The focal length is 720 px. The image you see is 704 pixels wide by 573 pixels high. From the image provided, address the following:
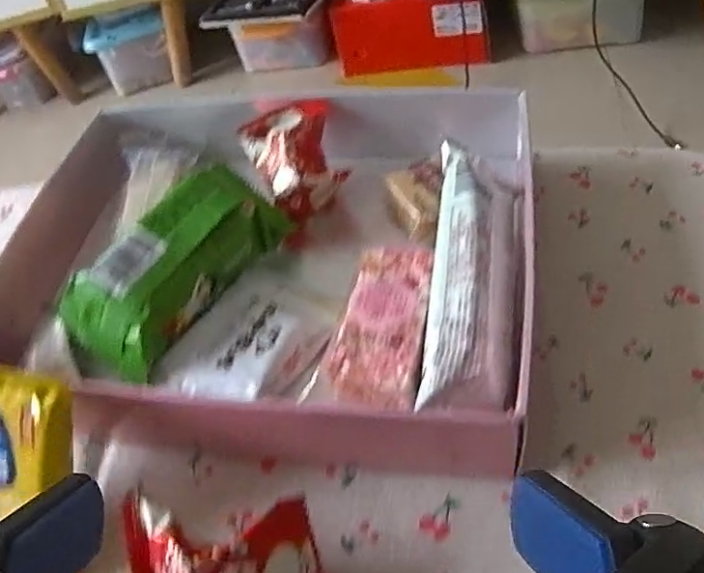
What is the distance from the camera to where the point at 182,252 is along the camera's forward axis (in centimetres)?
30.8

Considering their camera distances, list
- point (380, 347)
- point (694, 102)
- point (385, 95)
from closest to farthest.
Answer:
point (380, 347) < point (385, 95) < point (694, 102)

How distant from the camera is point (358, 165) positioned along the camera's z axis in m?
0.400

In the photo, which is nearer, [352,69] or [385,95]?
[385,95]

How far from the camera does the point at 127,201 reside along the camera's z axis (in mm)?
371

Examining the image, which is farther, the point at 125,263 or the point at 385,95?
the point at 385,95

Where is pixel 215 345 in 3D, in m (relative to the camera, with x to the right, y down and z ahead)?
(-0.059, 0.025, 0.307)

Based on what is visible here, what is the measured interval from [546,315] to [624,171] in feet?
0.363

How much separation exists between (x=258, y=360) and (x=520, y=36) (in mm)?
914

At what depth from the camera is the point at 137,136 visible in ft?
1.354

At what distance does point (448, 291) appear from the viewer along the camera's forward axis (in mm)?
278

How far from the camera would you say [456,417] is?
234mm

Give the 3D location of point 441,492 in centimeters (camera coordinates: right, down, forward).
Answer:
(3.4, 7.7, 26.4)

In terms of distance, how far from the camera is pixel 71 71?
1201 mm

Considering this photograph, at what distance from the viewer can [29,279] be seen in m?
0.349

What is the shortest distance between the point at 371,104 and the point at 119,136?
6.10 inches

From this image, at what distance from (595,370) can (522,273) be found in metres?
0.052

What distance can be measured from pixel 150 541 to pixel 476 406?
0.125 m

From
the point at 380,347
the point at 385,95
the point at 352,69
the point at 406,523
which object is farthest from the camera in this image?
the point at 352,69

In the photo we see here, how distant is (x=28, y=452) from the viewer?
0.249 metres

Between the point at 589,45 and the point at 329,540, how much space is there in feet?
3.179

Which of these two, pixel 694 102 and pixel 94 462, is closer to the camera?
pixel 94 462

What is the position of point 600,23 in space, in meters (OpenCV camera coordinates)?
(0.375, -0.394, 0.990)
